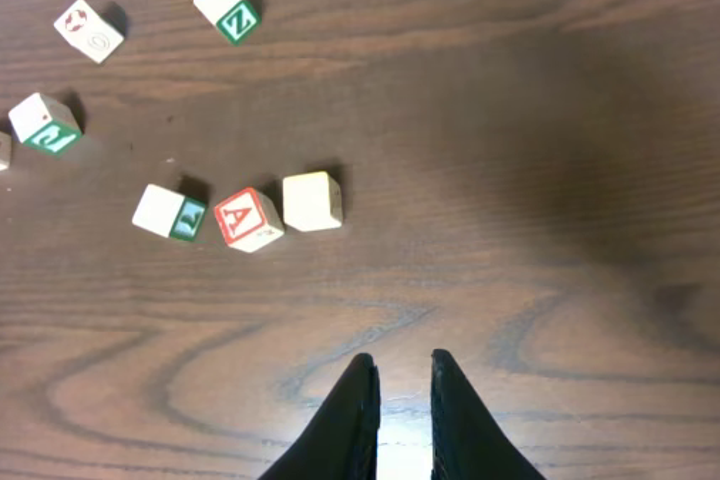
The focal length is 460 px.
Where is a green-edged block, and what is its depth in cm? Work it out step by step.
Position in the image: (188, 221)
Endpoints: (180, 238), (197, 202)
Span in the image = √((197 - 180)² + (238 - 202)²) = 40 px
Actual span ≈ 2.7 cm
Distance = focal length × actual span / span in the image = 460 × 2.7 / 40 = 31.1 cm
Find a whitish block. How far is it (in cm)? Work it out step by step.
Position in the image: (80, 24)
Endpoints: (75, 46), (101, 20)
Span in the image = √((101 - 75)² + (46 - 20)²) = 37 px
Actual span ≈ 2.9 cm
Distance = focal length × actual span / span in the image = 460 × 2.9 / 37 = 36.1 cm
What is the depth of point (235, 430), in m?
0.30
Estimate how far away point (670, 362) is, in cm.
26.6
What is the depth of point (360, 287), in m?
0.31
